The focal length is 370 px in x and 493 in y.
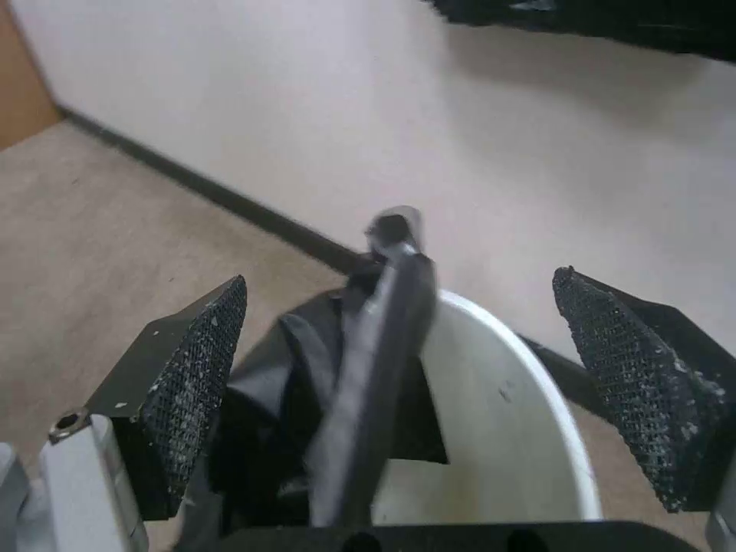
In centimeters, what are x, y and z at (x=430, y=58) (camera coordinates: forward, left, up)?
(46.3, -7.6, 20.5)

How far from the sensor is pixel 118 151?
111.1 cm

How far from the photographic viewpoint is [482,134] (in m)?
0.47

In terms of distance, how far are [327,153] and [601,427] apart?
0.54 metres

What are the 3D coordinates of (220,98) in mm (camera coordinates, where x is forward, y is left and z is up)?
(735, 296, 266)

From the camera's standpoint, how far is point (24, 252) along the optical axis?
86.1cm

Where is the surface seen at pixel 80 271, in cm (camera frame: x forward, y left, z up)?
(81.6, 63.9, 1.1)

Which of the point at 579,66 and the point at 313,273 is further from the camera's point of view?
the point at 313,273

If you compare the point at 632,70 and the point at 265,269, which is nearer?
the point at 632,70

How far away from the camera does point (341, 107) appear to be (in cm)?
57.6

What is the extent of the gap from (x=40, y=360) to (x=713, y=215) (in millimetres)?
1009

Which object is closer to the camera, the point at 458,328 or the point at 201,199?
the point at 458,328

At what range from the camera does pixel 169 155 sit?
0.97 m

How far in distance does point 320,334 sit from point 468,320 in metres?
0.12

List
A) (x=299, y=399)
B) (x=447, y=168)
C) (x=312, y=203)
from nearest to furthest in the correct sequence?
1. (x=299, y=399)
2. (x=447, y=168)
3. (x=312, y=203)

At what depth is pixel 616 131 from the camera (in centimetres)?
38.5

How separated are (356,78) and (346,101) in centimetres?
3.5

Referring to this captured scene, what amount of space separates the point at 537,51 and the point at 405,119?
18.1 centimetres

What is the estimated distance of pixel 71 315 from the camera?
74.0 cm

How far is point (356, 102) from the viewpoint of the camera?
0.56 metres

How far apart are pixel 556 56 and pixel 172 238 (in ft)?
2.70

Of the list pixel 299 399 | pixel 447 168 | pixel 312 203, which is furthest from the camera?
pixel 312 203

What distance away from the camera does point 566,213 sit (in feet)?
1.49
